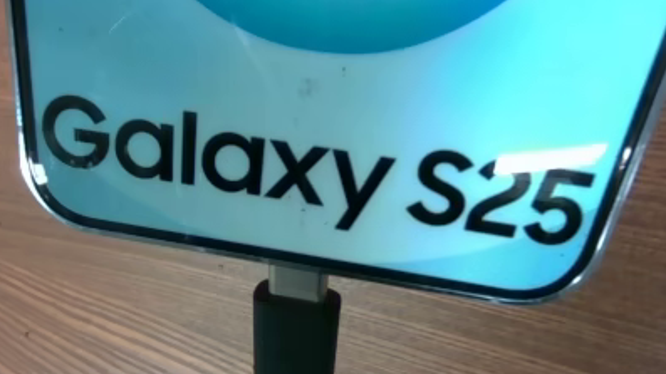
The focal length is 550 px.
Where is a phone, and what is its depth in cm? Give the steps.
Position in the image: (358, 109)
Edge pixels: (20, 122), (653, 122)
Size in pixels = 653 - 20 = 633 px
True size ≈ 6.6 cm
Distance = focal length · true size / size in pixels = 550 · 6.6 / 633 = 5.7 cm
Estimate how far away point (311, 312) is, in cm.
7.5
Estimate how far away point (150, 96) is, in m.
0.059
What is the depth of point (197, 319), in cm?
33.3
